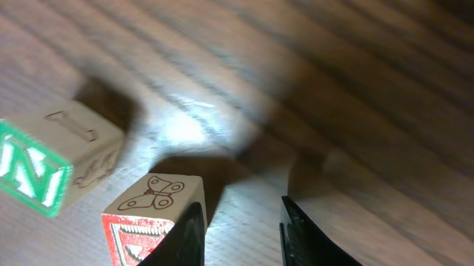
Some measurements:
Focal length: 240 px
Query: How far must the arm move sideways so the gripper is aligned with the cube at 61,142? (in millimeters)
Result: 61 to the left
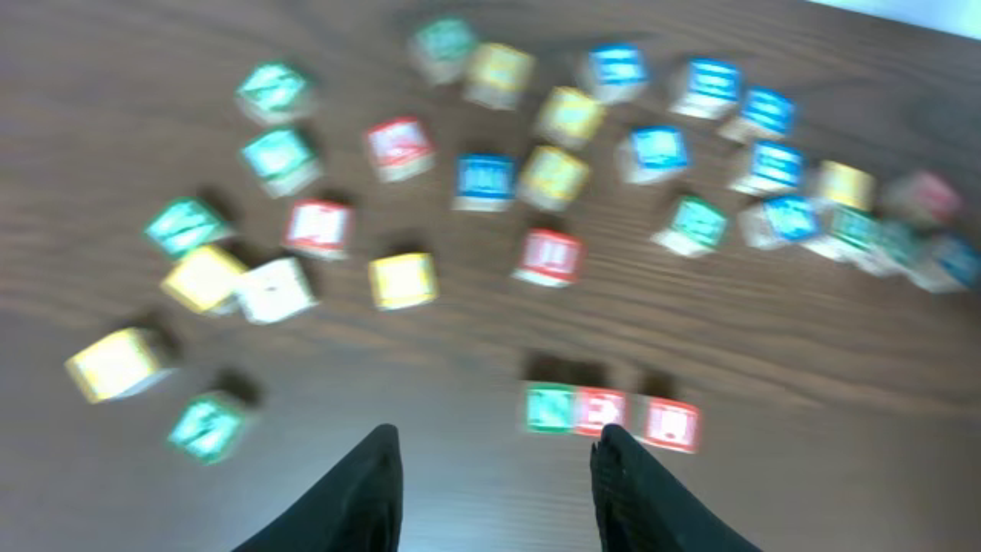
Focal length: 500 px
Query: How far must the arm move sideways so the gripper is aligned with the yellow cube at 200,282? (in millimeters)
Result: 175 to the left
